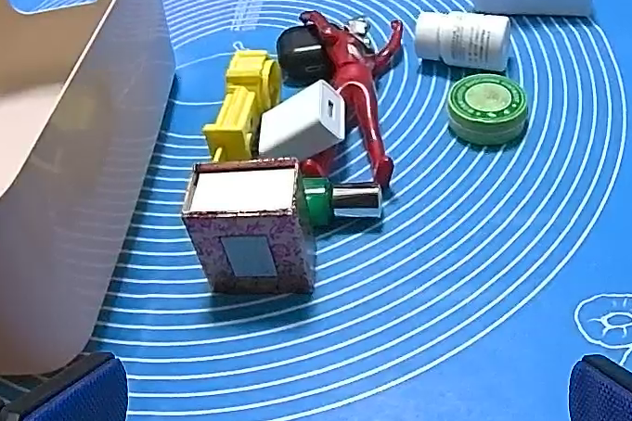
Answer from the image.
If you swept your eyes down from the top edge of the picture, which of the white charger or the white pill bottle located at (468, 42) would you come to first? The white pill bottle
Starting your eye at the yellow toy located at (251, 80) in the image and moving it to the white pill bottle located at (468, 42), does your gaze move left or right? Right
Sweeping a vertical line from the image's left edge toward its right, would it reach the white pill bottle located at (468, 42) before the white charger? No
